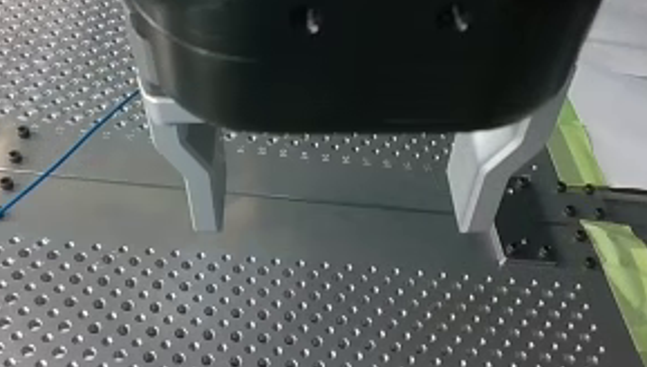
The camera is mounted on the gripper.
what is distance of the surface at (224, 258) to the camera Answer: Close to 53.6 cm.
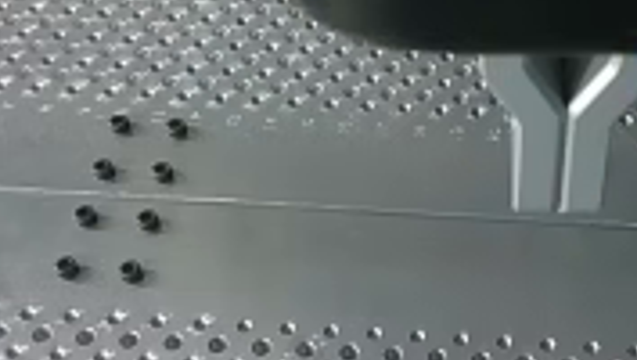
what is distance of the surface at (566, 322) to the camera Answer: Close to 49.7 cm.
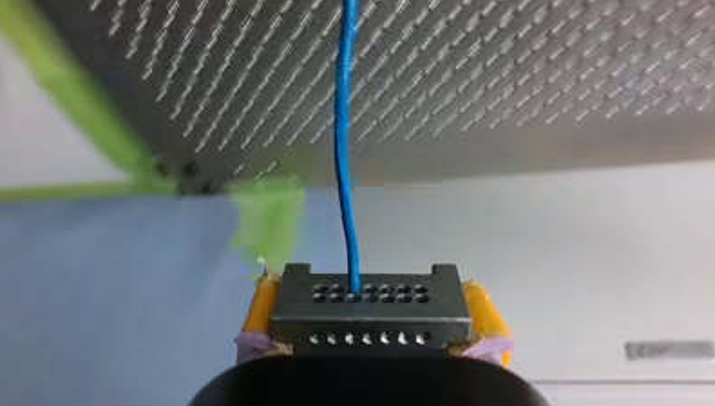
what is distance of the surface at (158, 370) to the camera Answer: Close to 77.5 cm.
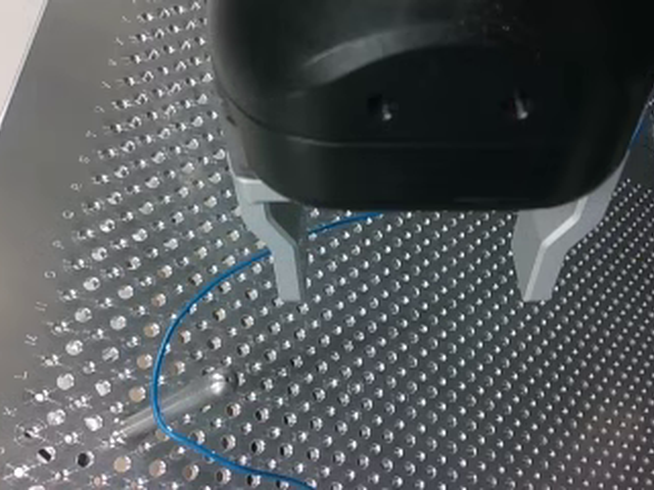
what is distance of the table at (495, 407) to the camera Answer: Close to 50.9 cm.
